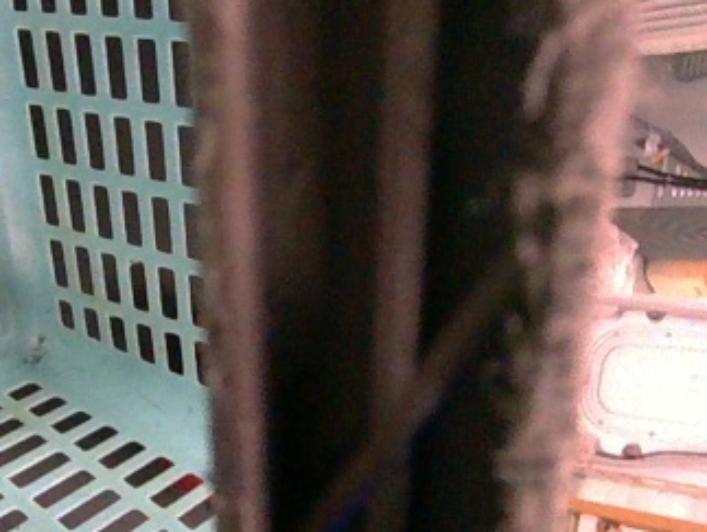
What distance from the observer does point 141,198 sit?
304 millimetres

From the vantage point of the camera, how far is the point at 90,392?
1.108 feet

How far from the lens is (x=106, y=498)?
0.943 ft

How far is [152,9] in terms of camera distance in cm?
27.6

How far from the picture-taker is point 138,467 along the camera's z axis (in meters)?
0.30

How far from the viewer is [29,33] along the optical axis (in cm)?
31.0

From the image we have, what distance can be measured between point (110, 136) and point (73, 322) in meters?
0.09

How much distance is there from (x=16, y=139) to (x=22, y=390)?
0.10 meters

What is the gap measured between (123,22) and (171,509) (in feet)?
0.52

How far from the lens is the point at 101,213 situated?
12.55 inches

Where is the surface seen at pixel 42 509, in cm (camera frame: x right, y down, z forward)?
(-10.5, 8.2, 28.1)

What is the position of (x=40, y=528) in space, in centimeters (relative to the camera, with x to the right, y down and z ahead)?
(-10.3, 8.6, 27.4)

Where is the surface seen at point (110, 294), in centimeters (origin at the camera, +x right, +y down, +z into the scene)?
(-9.4, 1.1, 33.2)

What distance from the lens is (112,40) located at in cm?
28.9

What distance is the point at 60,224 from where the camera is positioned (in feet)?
1.10
